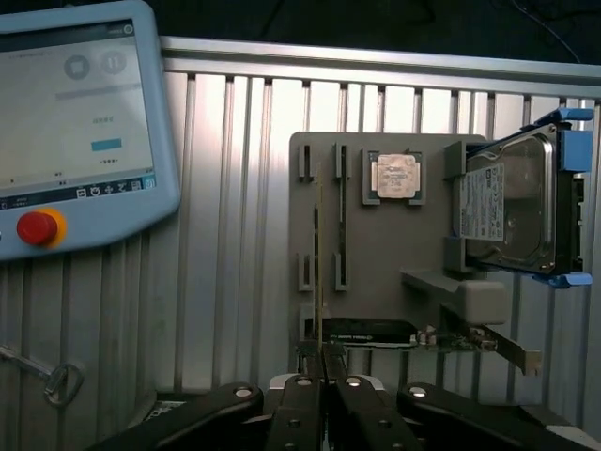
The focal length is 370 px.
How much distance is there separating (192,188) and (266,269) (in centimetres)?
11.2

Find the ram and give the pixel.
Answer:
(322, 244)

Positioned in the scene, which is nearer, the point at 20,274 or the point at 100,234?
the point at 100,234

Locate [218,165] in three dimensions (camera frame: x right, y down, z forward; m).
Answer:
(-0.084, -0.066, 0.382)

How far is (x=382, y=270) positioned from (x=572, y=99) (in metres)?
0.279

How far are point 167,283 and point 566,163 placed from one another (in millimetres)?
353

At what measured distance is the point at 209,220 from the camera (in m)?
0.381

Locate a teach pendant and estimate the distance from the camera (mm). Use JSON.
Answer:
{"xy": [74, 121], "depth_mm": 348}

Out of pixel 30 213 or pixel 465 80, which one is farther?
pixel 465 80

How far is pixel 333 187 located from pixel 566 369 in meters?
0.324

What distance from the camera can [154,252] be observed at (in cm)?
38.0

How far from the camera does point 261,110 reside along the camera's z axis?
0.385 metres

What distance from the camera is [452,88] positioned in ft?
1.290

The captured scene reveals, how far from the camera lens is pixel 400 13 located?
3.905 ft

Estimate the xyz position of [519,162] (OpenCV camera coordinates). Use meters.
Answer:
(0.161, -0.050, 0.268)

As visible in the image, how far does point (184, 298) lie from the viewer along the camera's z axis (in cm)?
38.1

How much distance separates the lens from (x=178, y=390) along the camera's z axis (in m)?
0.381

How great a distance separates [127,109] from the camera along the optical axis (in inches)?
13.72

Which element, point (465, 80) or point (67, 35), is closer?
point (67, 35)
